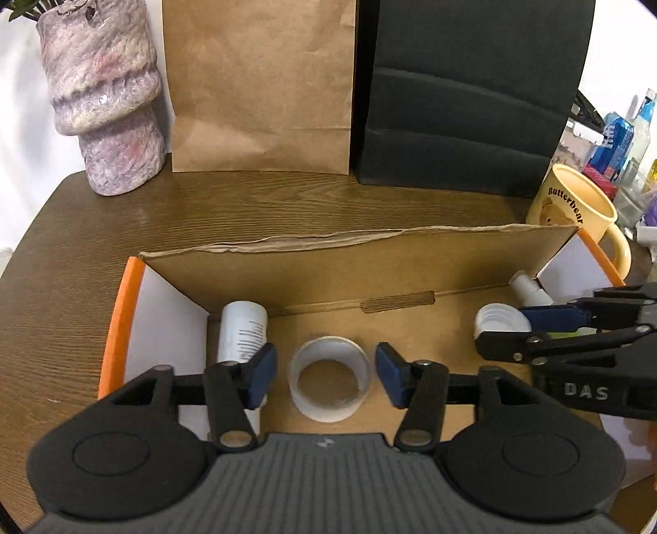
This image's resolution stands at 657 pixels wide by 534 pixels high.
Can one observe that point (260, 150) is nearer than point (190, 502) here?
No

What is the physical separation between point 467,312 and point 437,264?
51mm

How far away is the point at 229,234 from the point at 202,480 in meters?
0.236

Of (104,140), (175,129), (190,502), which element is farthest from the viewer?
(175,129)

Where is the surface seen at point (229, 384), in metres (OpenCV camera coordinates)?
(-0.030, 0.034, 0.087)

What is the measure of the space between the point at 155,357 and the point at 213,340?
5.8 centimetres

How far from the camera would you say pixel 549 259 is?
225 mm

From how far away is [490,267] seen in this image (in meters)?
0.213

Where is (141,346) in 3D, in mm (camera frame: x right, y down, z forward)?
(-88, 34, 123)

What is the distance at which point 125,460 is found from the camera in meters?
0.044

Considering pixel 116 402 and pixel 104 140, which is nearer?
pixel 116 402

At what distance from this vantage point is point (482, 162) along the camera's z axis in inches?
11.92

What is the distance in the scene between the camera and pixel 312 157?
0.314 m

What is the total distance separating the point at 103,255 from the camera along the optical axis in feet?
0.765

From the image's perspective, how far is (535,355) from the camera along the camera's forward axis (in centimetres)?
12.6

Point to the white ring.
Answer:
(329, 378)

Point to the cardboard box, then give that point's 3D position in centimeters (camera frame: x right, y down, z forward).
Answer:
[369, 271], at (2.7, -0.1, 19.3)

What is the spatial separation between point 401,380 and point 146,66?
1.145 ft

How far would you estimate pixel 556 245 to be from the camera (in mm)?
210
